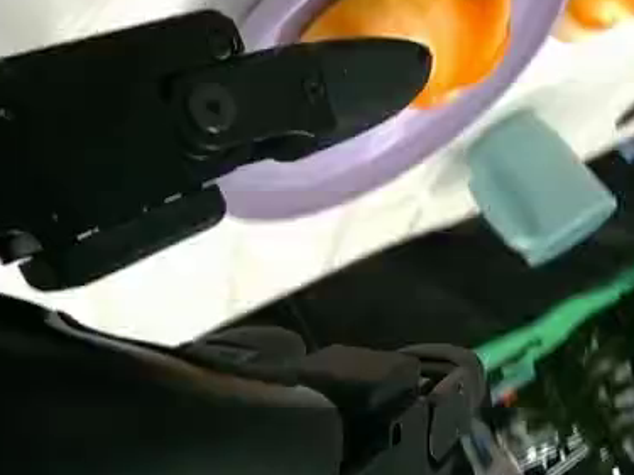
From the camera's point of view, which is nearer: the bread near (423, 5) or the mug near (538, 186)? bread
